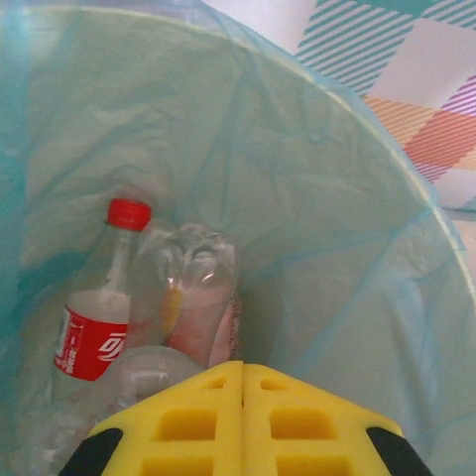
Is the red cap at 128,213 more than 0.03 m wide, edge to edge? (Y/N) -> N
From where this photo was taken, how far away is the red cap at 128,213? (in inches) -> 10.8 in
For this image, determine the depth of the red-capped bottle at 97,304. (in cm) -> 27.4 cm
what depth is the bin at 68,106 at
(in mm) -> 202 mm
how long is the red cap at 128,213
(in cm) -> 3.0 cm
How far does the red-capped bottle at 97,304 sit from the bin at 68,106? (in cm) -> 13.7 cm
